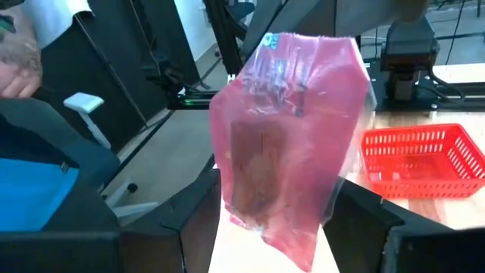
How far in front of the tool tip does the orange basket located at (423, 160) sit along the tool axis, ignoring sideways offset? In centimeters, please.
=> 27.3 centimeters along the approach axis.
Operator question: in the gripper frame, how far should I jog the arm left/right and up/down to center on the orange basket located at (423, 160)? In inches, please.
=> Shift 11.1 inches to the right and 4.9 inches down.
